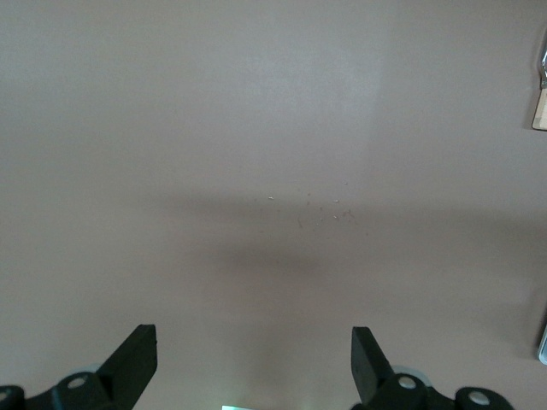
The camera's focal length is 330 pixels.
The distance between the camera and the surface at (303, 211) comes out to 56.5 centimetres.
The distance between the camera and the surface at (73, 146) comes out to 55.4 centimetres.
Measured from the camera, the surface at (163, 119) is 53.9 centimetres away.
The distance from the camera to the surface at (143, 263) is 59.6 centimetres.
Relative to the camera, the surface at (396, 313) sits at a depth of 60.0 centimetres.
